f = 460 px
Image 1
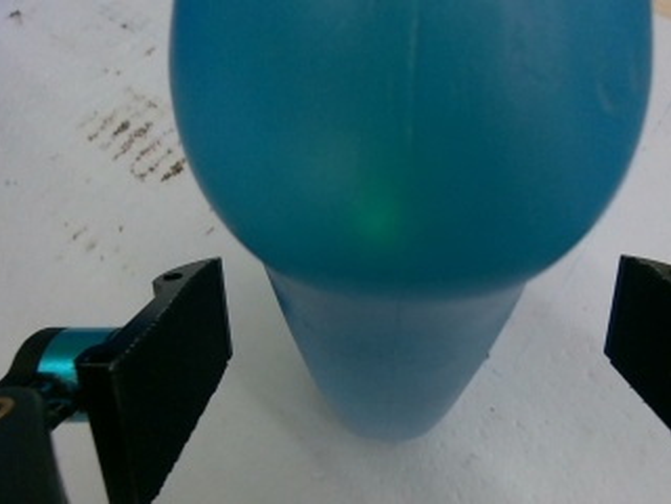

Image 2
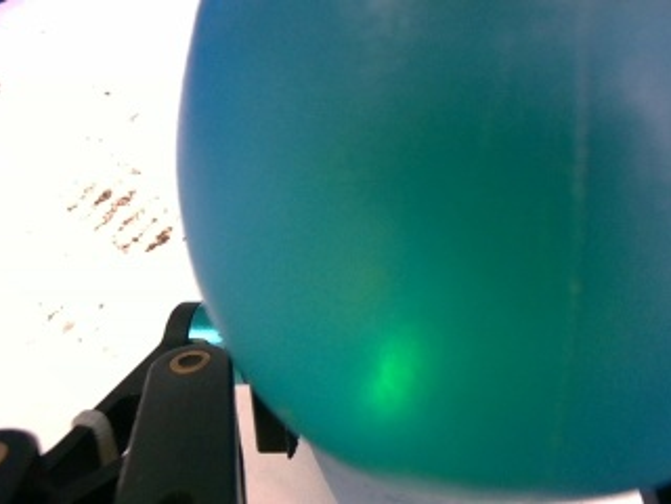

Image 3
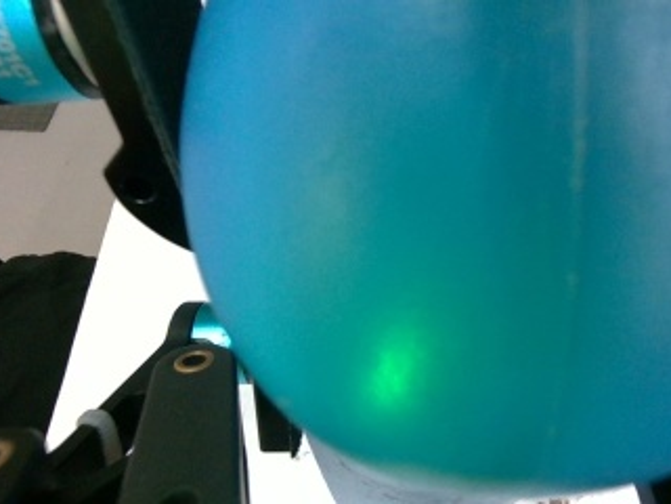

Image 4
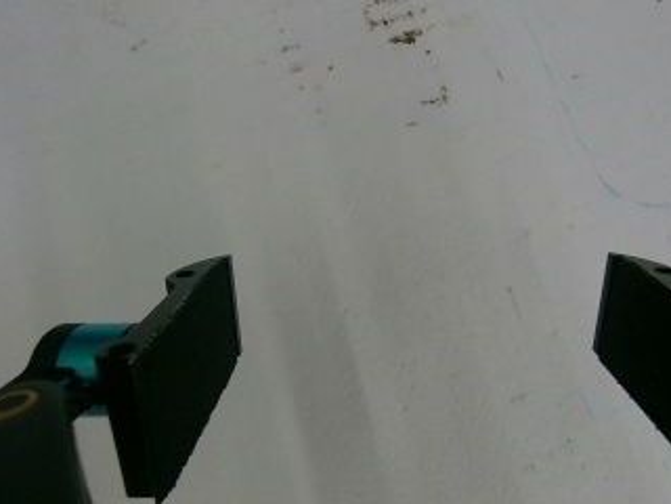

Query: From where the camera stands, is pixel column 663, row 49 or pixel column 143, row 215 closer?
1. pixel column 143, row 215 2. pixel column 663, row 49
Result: 1
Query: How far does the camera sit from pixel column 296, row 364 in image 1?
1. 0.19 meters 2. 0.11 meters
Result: 1
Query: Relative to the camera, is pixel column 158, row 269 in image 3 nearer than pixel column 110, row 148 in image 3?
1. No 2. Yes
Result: 2
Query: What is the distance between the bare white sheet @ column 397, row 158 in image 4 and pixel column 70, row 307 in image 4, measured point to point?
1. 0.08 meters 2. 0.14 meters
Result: 2
